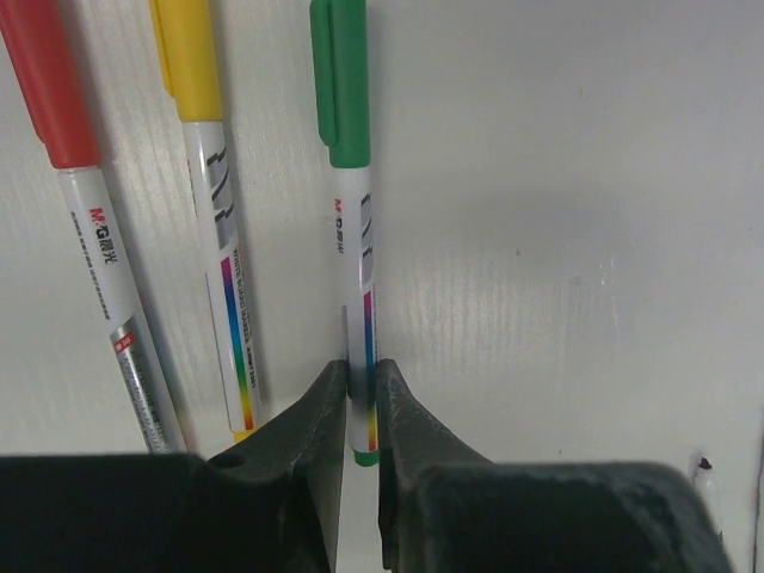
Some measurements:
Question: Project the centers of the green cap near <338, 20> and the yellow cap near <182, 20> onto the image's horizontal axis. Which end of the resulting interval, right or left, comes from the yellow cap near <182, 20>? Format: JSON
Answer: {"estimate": "left"}

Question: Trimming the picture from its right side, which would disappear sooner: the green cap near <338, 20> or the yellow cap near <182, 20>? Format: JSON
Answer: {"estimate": "the green cap"}

